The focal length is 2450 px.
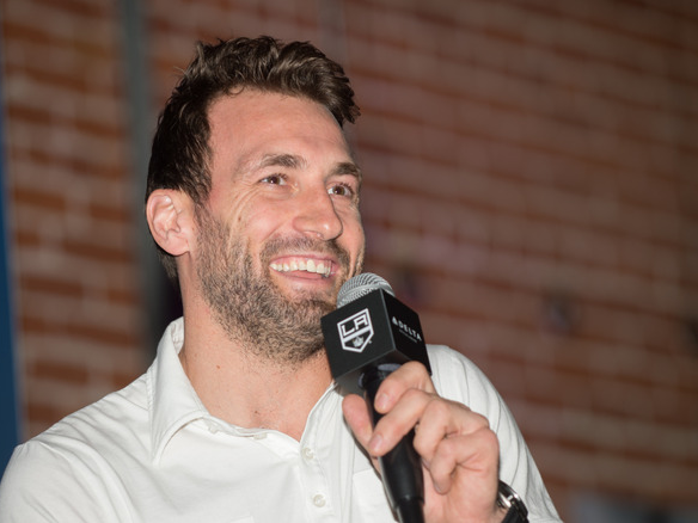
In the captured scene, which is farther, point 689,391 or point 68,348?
point 689,391

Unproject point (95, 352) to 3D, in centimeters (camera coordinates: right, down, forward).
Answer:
(-71, 26, 684)

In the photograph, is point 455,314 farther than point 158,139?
Yes

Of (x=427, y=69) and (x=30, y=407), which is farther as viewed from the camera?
(x=427, y=69)

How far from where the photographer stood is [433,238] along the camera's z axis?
8.68 metres

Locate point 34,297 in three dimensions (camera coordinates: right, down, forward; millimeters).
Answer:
(-862, 100, 6700)

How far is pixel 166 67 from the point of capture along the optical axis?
7.51 m

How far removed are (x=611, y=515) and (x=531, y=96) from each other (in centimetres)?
177

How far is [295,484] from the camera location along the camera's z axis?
407 centimetres

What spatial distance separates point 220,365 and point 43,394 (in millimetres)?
2125

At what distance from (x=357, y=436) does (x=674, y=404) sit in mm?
6371

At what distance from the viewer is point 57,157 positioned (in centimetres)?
698

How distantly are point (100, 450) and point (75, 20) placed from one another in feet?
10.6

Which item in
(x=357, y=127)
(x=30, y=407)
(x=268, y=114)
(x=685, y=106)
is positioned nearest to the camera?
(x=268, y=114)

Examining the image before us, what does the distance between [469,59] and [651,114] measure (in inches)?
50.9

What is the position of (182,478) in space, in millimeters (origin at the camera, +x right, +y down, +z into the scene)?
(-280, 365, 4121)

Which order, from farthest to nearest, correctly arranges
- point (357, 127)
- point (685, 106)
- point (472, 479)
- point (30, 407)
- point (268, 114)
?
point (685, 106), point (357, 127), point (30, 407), point (268, 114), point (472, 479)

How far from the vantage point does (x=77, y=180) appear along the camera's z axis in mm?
7018

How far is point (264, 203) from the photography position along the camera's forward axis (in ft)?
14.9

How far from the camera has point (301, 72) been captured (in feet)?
16.5

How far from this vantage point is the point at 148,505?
3.99 meters

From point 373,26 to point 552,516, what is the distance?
4.75 m

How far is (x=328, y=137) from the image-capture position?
4.74 meters
